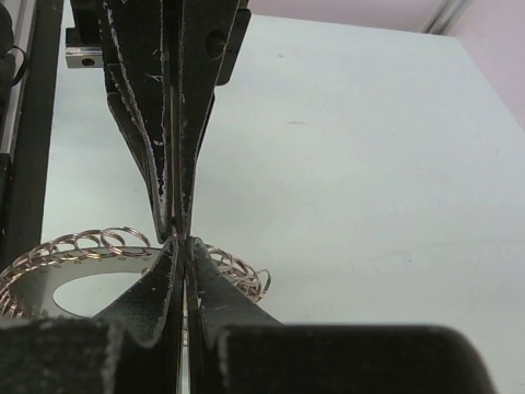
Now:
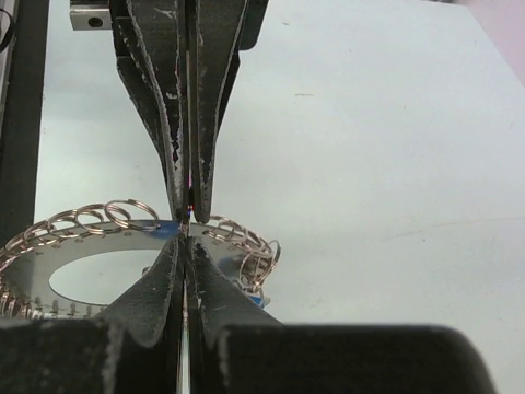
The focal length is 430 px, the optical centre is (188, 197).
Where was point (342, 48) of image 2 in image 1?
[335, 78]
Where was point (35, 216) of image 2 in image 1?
[42, 236]
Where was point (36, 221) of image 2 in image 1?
[42, 242]
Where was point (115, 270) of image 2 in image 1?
[114, 286]
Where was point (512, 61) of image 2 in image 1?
[500, 90]
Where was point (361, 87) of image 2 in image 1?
[352, 115]
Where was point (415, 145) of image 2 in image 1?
[402, 170]
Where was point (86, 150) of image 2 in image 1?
[90, 175]
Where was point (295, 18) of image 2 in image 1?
[290, 50]
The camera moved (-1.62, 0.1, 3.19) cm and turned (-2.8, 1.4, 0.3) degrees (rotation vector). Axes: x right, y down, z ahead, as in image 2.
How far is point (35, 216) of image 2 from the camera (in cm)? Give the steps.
Same point in image 1: (42, 236)
Lens distortion: small
With the camera's turn undone = (42, 236) rotated by (2.8, -1.4, -0.3) degrees = (31, 216)
Parallax in x = 31 - 35 = -4 px, too small to triangulate
Depth ~ 38.2 cm
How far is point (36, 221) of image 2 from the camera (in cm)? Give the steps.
Same point in image 1: (42, 242)
Lens distortion: small
With the camera's turn undone = (42, 242) rotated by (2.8, -1.4, -0.3) degrees = (31, 222)
Parallax in x = 31 - 36 = -5 px, too small to triangulate
Depth ~ 37.0 cm
